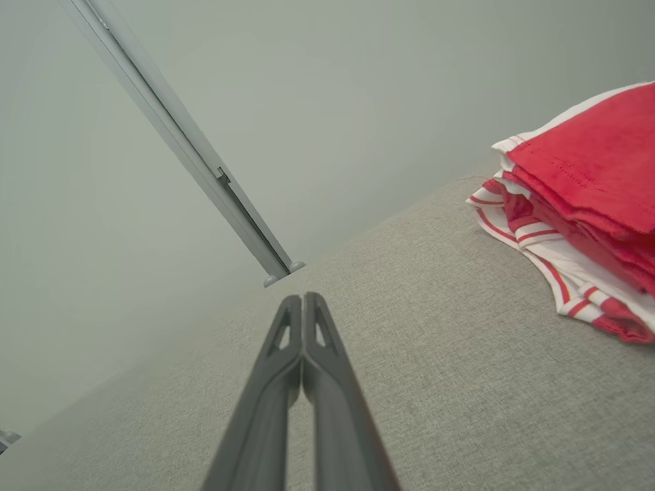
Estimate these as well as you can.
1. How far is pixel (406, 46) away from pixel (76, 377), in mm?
1112 mm.
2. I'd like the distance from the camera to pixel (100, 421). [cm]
36.2 cm.
